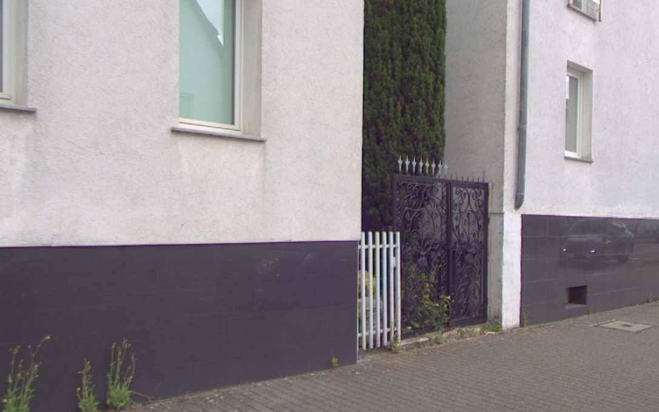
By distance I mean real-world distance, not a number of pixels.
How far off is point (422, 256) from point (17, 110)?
5453 mm

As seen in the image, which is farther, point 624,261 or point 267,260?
point 624,261

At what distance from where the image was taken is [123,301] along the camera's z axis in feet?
13.9

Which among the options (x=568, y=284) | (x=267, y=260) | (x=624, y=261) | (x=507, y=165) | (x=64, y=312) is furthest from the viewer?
(x=624, y=261)

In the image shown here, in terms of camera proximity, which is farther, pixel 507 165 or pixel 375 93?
pixel 507 165

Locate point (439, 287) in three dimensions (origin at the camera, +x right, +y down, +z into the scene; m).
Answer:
(1.38, 0.99, 7.51)

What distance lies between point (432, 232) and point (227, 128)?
4.32m

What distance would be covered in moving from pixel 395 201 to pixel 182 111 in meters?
3.07

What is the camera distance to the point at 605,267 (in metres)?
9.72

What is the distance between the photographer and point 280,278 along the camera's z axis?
5.16m

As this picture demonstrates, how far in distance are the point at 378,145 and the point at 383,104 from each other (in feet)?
1.53

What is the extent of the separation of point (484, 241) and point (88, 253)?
209 inches

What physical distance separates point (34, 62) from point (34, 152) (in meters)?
0.56

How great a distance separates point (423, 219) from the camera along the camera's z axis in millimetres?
7075

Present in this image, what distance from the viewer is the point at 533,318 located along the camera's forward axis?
26.9 ft

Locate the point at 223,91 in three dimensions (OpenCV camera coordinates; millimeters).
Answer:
(-904, -940, 5173)

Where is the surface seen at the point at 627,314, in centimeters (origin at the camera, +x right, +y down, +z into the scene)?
(466, 163, 944)

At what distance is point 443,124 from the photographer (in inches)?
290

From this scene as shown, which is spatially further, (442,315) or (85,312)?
(442,315)

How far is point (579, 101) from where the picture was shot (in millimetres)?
9570

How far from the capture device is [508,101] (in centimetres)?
784

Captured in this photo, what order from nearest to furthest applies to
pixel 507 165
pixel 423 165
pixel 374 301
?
pixel 374 301 → pixel 423 165 → pixel 507 165

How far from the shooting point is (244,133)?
5.26 metres
